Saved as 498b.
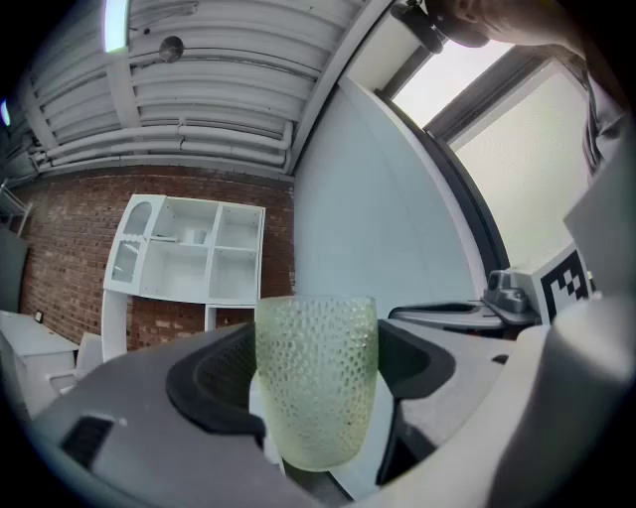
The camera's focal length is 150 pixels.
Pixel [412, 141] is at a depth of 38 cm.
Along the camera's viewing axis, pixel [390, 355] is 6 cm out.
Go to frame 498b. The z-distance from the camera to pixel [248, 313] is 99 cm.
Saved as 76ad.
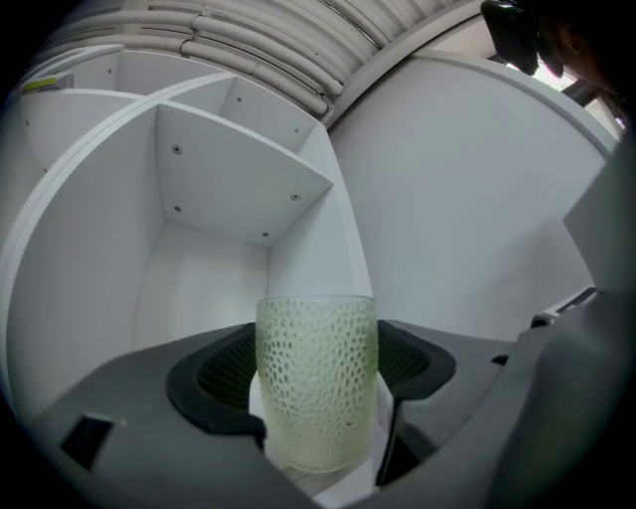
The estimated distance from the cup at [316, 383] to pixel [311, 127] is 52 cm.
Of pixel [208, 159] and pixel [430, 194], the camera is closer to pixel [208, 159].
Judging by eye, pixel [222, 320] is 25 cm from the camera.
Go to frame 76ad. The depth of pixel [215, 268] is 27 cm.
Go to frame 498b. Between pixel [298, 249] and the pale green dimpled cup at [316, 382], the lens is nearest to the pale green dimpled cup at [316, 382].
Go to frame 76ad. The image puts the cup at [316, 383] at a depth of 5 cm.
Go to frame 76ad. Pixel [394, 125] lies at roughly 56 cm from the camera.
